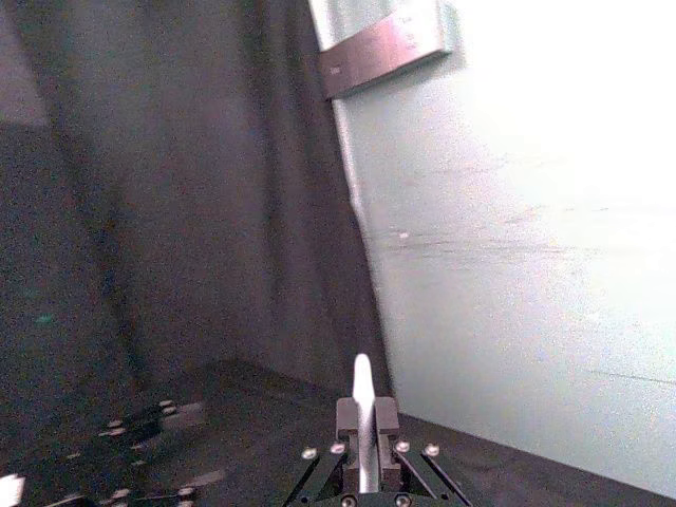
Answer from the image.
### Report the depth value at point column 320, row 247.
About 0.876 m

### Distance of point column 249, row 24 from the lens?
About 0.790 m

### How far off is point column 195, row 260 from whoever took this picture?
About 0.792 m

